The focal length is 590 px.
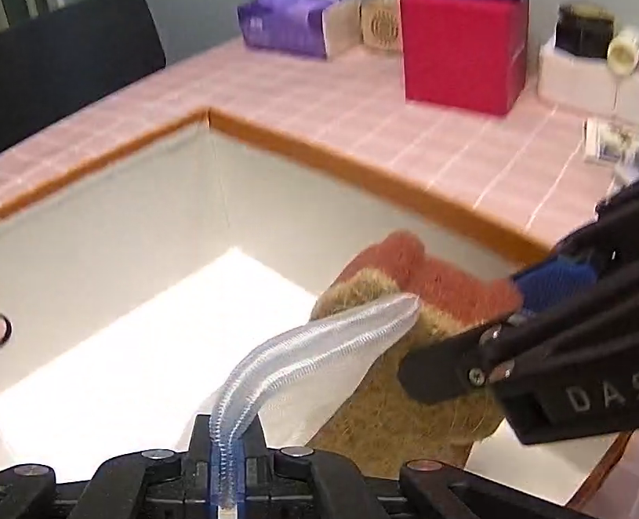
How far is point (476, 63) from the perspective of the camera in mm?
565

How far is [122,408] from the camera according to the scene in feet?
1.036

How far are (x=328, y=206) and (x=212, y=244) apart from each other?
0.119 metres

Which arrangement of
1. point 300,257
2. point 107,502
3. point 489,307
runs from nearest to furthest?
point 107,502 → point 489,307 → point 300,257

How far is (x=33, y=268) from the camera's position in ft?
1.026

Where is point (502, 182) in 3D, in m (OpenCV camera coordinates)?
(0.159, -0.066, 0.487)

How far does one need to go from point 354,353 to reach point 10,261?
234 mm

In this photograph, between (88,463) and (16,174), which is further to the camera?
(16,174)

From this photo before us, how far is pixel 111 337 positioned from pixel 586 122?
514 mm

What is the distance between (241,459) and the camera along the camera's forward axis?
114 millimetres

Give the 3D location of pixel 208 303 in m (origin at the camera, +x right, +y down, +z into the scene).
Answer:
(-0.073, 0.029, 0.383)

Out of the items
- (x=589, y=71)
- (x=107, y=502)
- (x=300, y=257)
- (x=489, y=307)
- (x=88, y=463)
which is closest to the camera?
(x=107, y=502)

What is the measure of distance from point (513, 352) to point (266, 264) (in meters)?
0.292

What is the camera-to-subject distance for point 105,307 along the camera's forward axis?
36.2 centimetres

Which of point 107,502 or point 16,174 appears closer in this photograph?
point 107,502

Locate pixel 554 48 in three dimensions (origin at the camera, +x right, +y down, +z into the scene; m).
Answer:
(0.269, -0.234, 0.591)

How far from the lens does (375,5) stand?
0.734 meters

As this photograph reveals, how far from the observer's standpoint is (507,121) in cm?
58.2

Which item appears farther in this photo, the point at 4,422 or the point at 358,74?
the point at 358,74

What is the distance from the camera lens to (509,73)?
0.563m

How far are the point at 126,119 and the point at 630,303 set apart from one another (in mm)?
645

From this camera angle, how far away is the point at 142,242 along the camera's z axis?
365 millimetres

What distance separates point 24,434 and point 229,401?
23.9 cm
